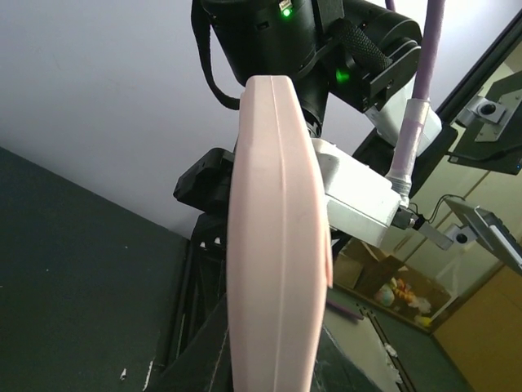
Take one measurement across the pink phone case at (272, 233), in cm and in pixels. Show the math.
Physical size ~ 1.8 cm
Opposite edges: (228, 233), (329, 233)
Apparent size = 329 - 228 = 101 px
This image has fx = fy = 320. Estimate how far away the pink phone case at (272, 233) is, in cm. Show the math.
Depth = focal length * physical size / apparent size = 320 * 1.8 / 101 = 5.7 cm
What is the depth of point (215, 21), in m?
0.17
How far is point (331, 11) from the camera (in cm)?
19.3
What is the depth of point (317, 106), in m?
0.22
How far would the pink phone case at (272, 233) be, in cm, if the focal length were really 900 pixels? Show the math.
Depth = focal length * physical size / apparent size = 900 * 1.8 / 101 = 16.0 cm
